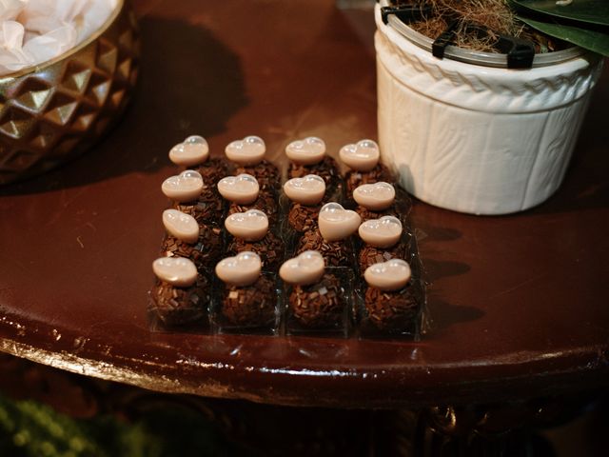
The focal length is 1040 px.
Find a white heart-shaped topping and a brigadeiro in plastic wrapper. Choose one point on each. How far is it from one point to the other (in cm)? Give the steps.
White heart-shaped topping: pixel (388, 274), depth ≈ 52.5 cm
Brigadeiro in plastic wrapper: pixel (246, 295), depth ≈ 53.3 cm
Offset across the image ≈ 7.3 cm
Depth offset = 53.3 − 52.5 = 0.8 cm
Distance = √(offset across the image² + depth offset²) = √(7.3² + 0.8²) = 7.3 cm
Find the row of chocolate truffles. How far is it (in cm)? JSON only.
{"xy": [303, 290], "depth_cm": 53.5}
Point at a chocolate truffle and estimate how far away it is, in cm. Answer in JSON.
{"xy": [198, 248], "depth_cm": 55.8}
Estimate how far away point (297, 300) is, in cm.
53.6
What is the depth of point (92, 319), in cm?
56.0
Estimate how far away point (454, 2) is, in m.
0.591
